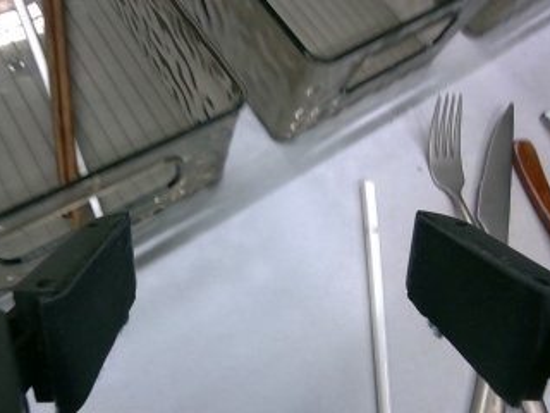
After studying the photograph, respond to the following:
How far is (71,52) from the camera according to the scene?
8.95 inches

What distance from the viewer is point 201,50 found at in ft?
0.552

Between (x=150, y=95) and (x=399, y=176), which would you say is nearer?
(x=150, y=95)

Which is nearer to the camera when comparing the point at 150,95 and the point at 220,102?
the point at 220,102

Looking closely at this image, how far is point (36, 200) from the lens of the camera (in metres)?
0.122

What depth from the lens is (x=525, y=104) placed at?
29.5 cm

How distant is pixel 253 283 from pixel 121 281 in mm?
124

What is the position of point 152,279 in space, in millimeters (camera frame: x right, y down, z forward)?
(-66, 39, 195)

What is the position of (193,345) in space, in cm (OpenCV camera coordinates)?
(-4.2, 7.2, 19.0)

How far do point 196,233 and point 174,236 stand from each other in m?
0.013

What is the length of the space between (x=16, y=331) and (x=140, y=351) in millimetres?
134

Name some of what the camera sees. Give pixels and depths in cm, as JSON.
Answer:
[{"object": "loose white chopstick", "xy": [375, 284], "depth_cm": 22.2}]

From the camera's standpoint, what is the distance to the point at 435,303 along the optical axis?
9.3 cm

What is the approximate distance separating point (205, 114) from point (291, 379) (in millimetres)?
148

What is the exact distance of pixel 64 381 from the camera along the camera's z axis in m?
0.063

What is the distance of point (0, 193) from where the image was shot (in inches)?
7.49

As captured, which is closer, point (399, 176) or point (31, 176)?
point (31, 176)

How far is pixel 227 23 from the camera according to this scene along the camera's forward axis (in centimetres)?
21.0
